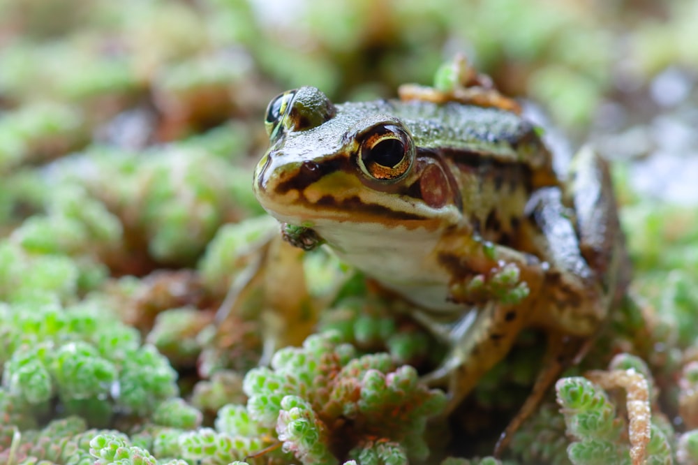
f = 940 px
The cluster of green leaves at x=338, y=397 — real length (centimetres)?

1.7 cm

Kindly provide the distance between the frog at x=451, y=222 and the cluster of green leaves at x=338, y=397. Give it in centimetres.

1.8 cm

